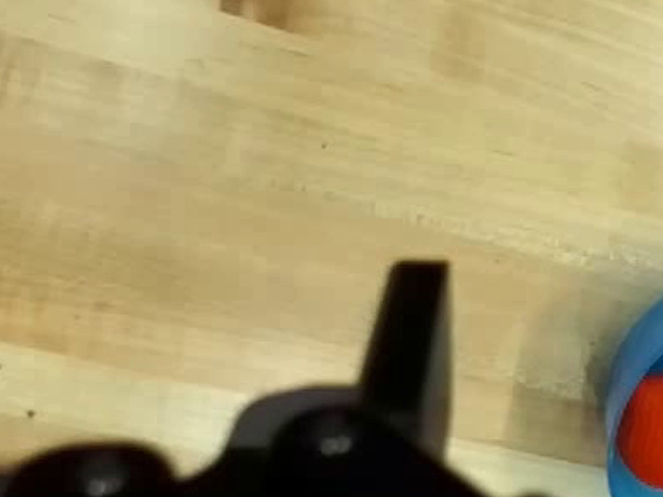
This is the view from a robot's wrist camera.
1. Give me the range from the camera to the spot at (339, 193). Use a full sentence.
The distance between the lens and the spot at (339, 193) is 17.3 inches.
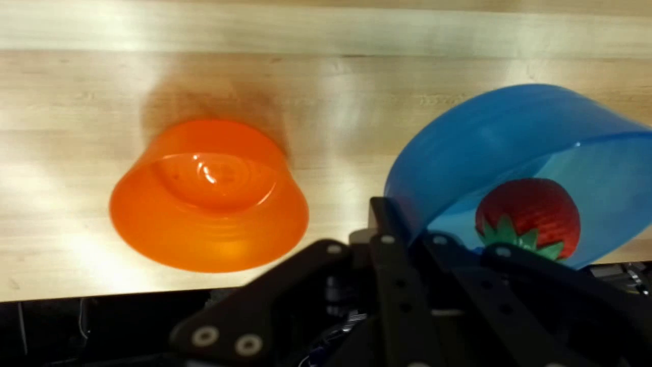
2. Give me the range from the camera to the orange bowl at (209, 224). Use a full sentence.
The distance between the lens and the orange bowl at (209, 224) is 11.6 inches.
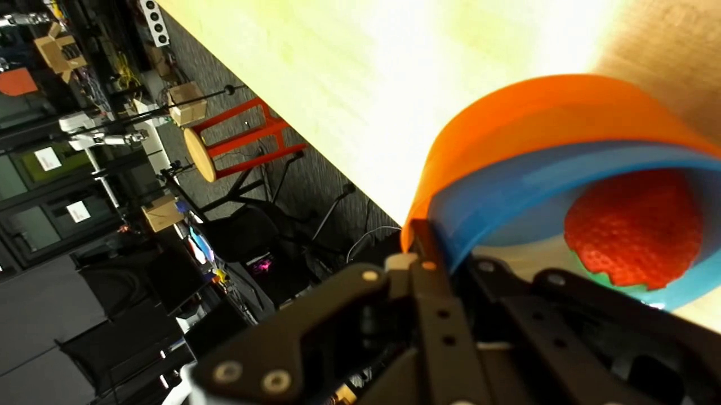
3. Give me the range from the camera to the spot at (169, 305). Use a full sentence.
The distance between the lens and the spot at (169, 305) is 124.8 inches.
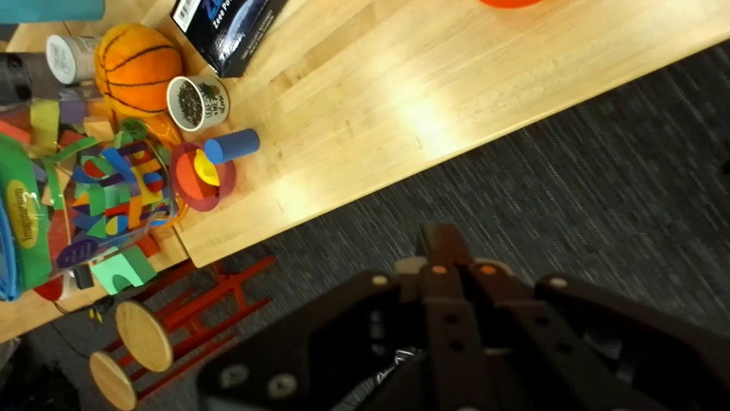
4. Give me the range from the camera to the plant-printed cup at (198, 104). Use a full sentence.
The distance between the lens and the plant-printed cup at (198, 104) is 25.4 inches.
